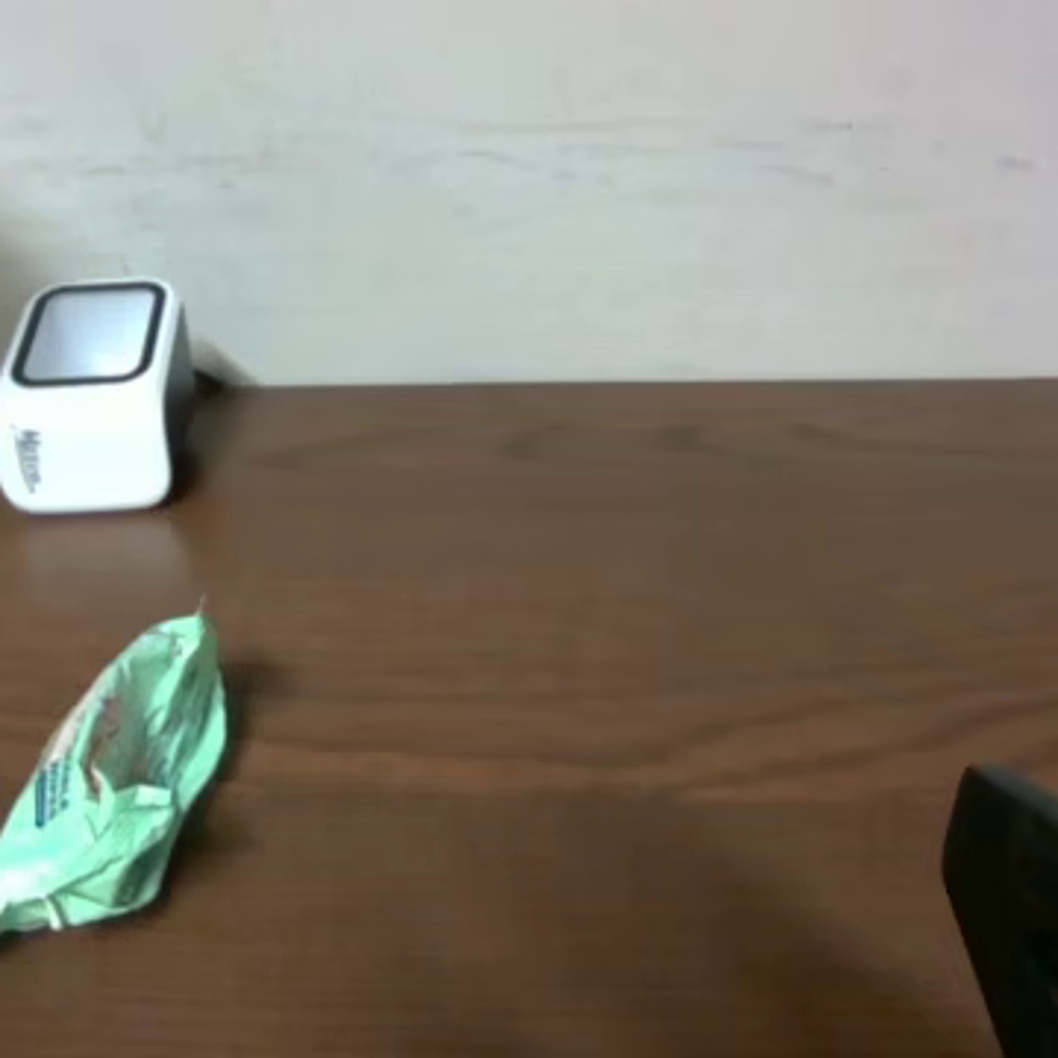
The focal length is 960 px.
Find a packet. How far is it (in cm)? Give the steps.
Pixel: (136, 747)
Endpoints: (47, 928), (196, 615)
Apparent size = √((196 − 47)² + (928 − 615)²) = 347 px
Real size ≈ 10.3 cm
Distance from the camera = focal length × real size ÷ apparent size = 960 × 10.3 ÷ 347 = 28.5 cm
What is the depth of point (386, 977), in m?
0.26
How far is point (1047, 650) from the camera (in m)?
0.36
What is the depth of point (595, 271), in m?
0.56
